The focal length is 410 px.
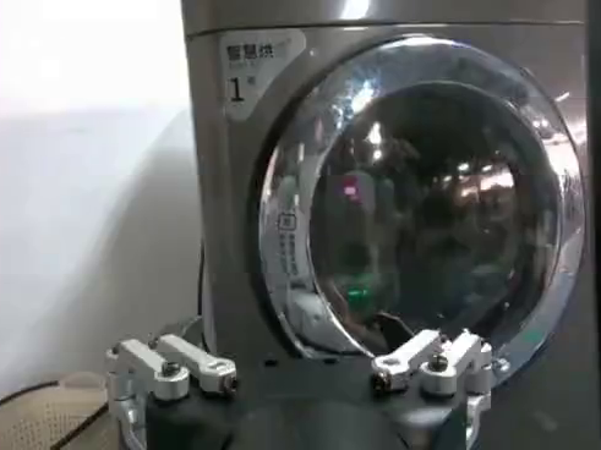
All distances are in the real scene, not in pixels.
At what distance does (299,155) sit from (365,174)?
5.02 inches

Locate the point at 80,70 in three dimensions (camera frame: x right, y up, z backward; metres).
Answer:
(-0.627, 0.440, -1.112)

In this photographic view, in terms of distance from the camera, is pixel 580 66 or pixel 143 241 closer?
pixel 580 66

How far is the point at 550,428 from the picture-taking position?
0.733 m

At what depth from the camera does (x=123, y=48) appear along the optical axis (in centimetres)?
114.7

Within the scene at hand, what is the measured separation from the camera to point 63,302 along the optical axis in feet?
3.666

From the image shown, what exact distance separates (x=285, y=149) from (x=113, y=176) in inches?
31.07

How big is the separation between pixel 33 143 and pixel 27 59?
0.757 ft

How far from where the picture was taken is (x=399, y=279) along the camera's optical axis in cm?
66.3

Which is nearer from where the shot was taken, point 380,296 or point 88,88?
point 380,296

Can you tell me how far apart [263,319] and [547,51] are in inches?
24.72

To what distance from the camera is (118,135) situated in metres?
1.151

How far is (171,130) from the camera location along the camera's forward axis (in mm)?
1201

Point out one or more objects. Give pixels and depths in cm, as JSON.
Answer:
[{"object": "door", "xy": [422, 201], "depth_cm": 66.8}]

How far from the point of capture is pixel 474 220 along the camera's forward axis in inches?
26.62

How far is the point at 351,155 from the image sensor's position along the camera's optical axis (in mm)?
614

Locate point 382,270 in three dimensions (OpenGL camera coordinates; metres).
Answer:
(0.130, -0.073, -0.653)
